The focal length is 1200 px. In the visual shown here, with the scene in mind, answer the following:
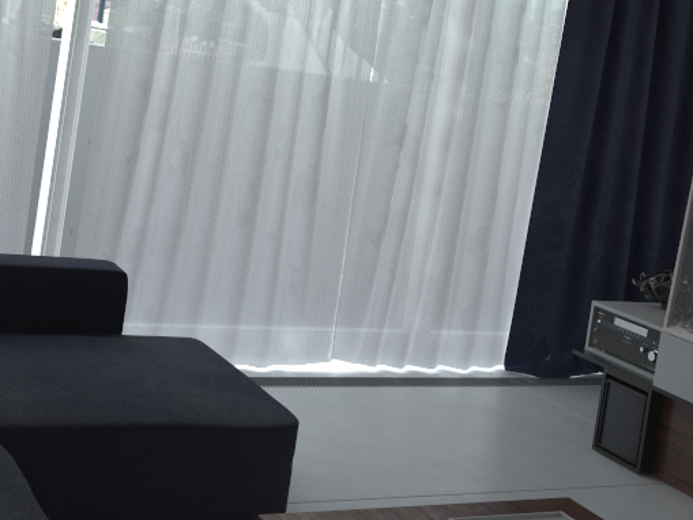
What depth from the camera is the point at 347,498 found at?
366 centimetres

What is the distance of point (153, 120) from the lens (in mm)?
4447

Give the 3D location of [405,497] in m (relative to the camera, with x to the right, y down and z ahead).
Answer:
(0.17, 0.70, 3.75)

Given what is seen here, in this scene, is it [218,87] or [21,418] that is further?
[218,87]

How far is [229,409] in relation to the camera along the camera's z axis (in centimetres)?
332

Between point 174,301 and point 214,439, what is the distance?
1524 mm

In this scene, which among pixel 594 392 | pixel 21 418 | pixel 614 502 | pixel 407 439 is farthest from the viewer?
pixel 594 392

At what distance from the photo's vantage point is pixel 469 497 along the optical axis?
382cm

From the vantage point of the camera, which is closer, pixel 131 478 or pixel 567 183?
pixel 131 478

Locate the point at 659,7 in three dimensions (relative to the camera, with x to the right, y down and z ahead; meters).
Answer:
(1.45, -1.16, 5.47)

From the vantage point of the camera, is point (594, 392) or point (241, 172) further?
point (594, 392)

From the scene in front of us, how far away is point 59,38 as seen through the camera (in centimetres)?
434

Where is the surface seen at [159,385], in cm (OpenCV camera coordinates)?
(-51, 34, 336)

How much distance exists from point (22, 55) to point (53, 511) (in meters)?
1.81

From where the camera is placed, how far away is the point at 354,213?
4.91 metres

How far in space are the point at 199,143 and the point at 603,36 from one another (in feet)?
6.34

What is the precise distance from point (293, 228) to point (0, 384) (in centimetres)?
187

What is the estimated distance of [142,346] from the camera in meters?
3.74

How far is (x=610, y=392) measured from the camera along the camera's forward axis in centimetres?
443

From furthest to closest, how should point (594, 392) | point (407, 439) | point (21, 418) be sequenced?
point (594, 392) > point (407, 439) > point (21, 418)

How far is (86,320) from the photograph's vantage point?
3.84m

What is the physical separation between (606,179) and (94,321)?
102 inches

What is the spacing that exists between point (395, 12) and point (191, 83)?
2.99ft
